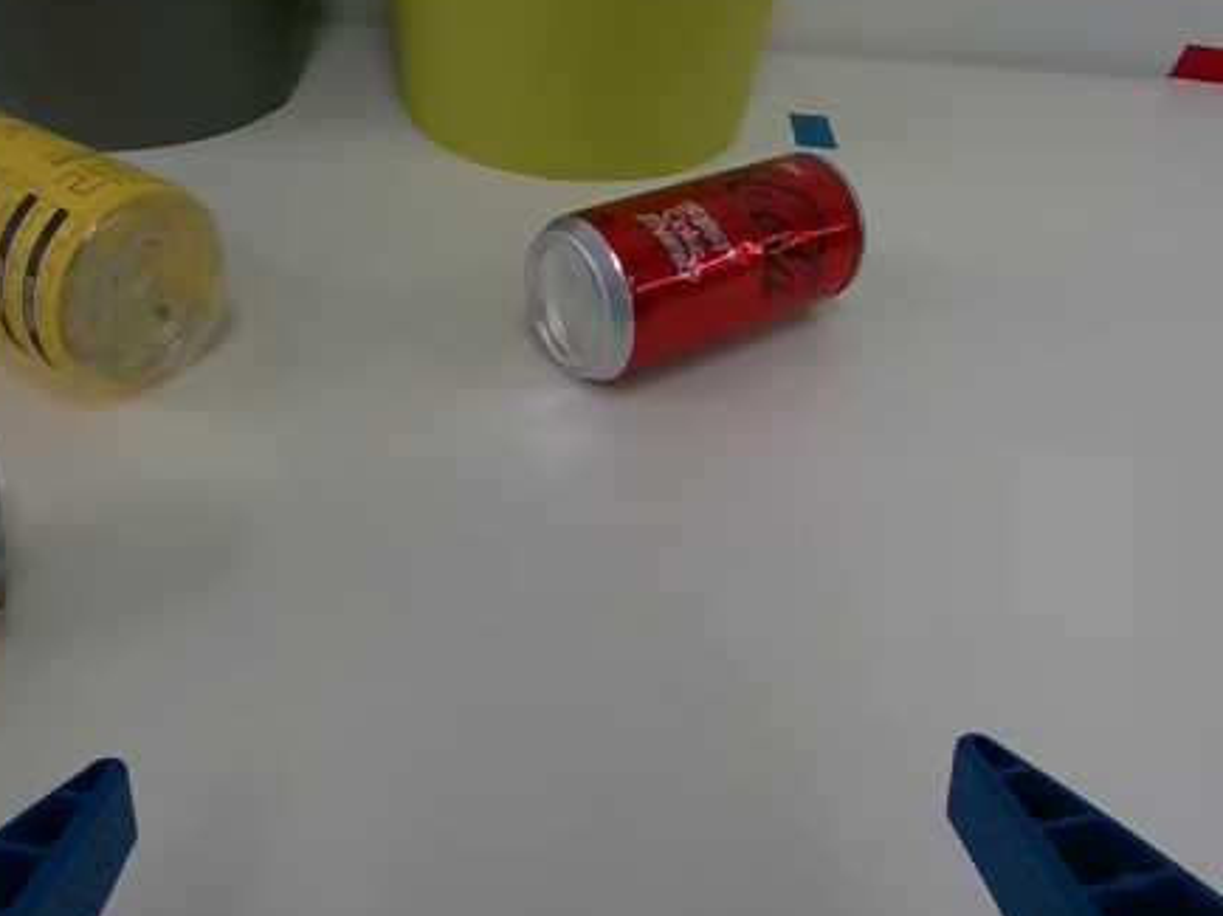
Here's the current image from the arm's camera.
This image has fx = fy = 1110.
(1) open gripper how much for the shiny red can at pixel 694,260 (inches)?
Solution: 2.0in
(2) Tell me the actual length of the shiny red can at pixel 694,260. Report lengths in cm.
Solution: 11.5cm
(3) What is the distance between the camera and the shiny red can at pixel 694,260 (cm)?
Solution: 33.2cm
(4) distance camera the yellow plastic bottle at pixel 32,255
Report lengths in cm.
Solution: 29.6cm
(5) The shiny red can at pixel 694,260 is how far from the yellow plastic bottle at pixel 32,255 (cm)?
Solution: 18.6cm
